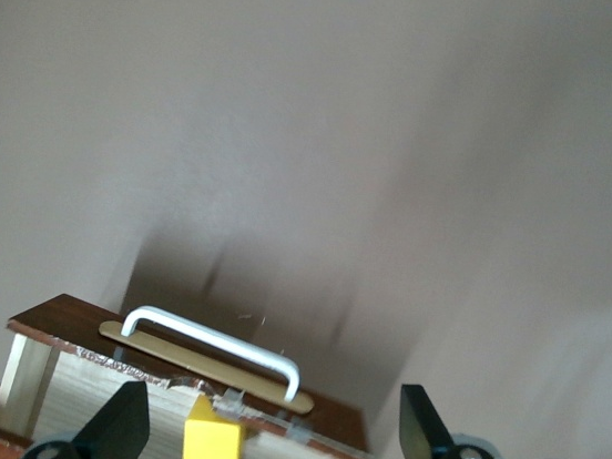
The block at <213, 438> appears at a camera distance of fifteen inches.
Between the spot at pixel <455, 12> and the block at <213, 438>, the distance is twenty inches.
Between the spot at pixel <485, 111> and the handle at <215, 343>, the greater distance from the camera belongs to the spot at pixel <485, 111>.
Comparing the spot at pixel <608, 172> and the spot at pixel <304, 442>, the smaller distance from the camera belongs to the spot at pixel <304, 442>.
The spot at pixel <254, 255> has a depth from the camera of twenty-one inches.
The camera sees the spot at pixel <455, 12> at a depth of eighteen inches.
